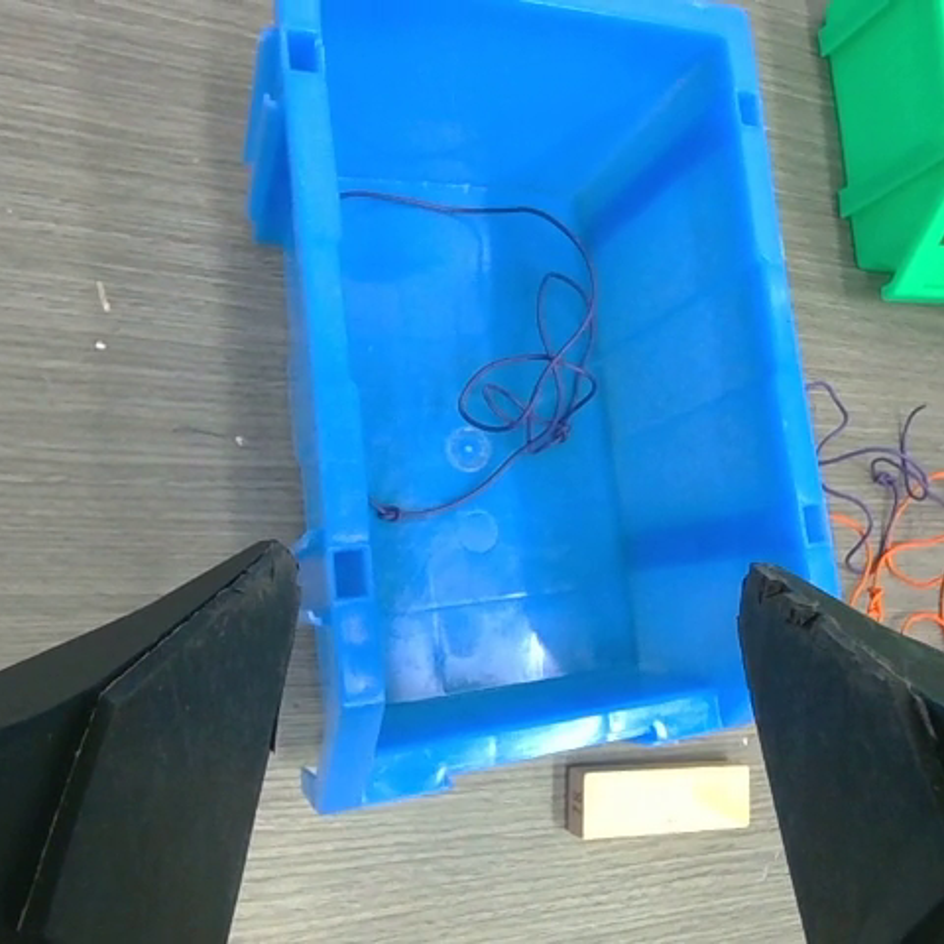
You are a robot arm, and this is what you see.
Q1. Checking alignment with the small wooden block at 689,797: does the arm go left or right?
A1. right

Q2. Q: how far are the fingertips from the blue bin at 526,614 (cm)? Leave out the unit.
A2. 18.8

Q3. Advance the TCP 6 centimetres along its approach direction: would it remain short of the small wooden block at 689,797? Return a boolean.
A3. false

